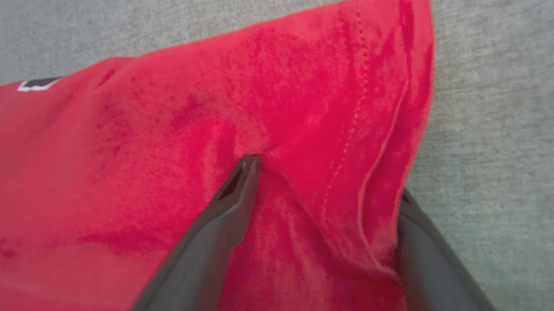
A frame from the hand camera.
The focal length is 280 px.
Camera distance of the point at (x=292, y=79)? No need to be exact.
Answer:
Looks like 9 cm.
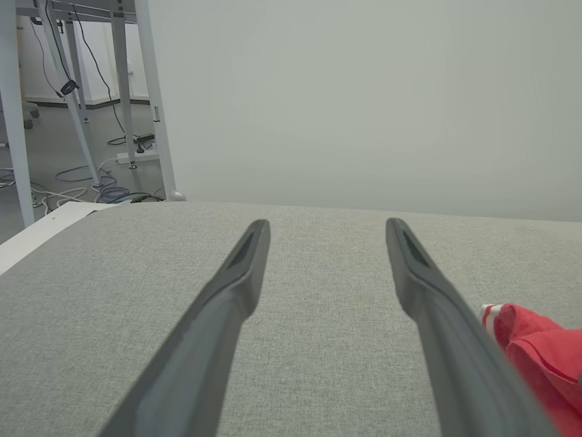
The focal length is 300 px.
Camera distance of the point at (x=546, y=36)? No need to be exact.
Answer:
Looks like 50 cm.
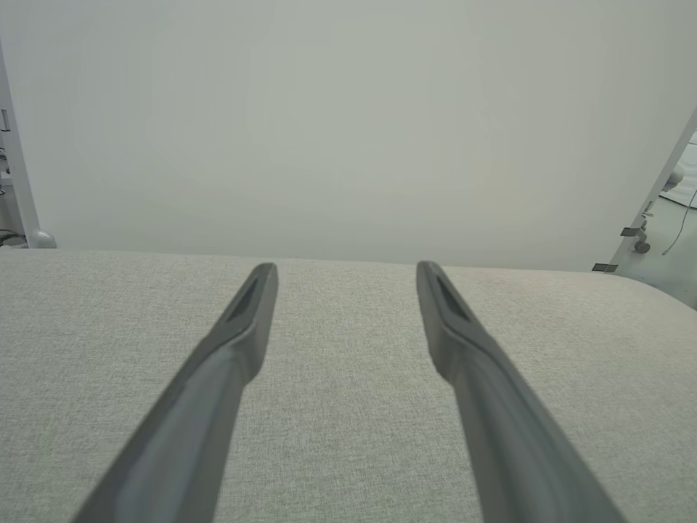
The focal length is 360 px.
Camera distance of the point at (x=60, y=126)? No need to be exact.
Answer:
Looks like 53 cm.
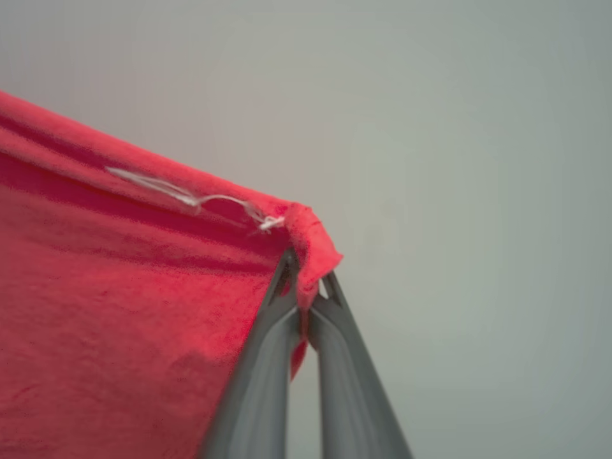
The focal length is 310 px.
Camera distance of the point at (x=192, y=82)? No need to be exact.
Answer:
Looks like 18 cm.
